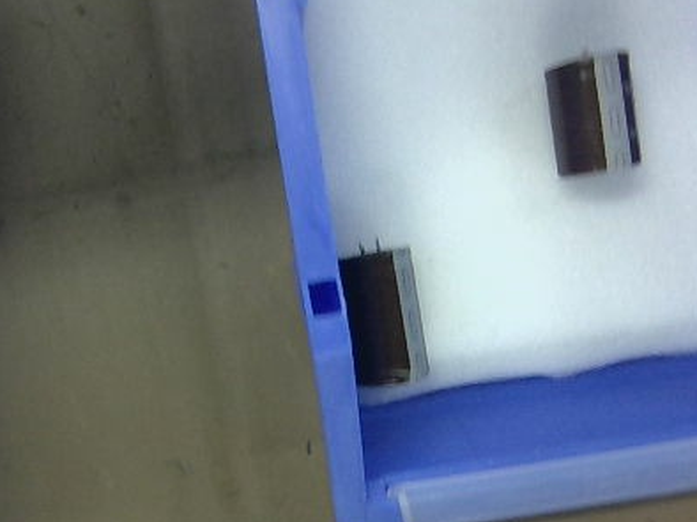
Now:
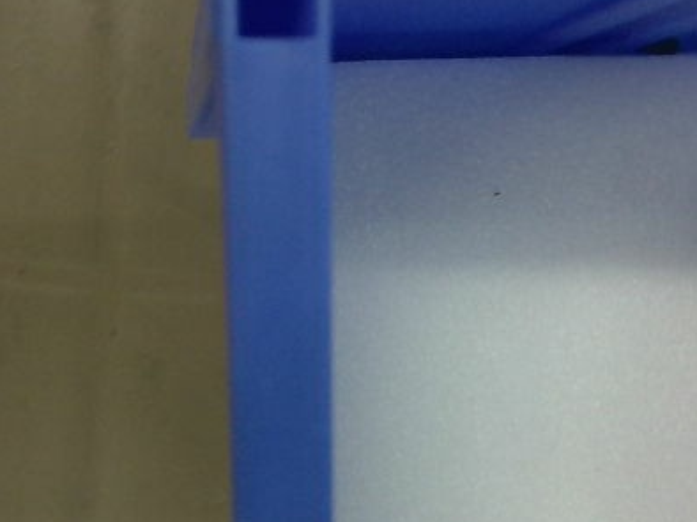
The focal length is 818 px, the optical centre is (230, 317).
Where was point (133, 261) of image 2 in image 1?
out of view
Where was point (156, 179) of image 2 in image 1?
out of view
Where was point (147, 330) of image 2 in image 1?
out of view
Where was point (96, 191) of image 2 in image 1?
out of view
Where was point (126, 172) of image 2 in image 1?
out of view
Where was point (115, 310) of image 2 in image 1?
out of view
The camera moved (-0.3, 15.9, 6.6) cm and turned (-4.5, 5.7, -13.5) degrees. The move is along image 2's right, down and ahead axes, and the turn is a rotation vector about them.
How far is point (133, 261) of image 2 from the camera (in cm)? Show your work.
In image 1: out of view, so can't triangulate
Depth ~ 33.5 cm
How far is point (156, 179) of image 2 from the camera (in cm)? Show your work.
In image 1: out of view, so can't triangulate
Depth ~ 32.9 cm
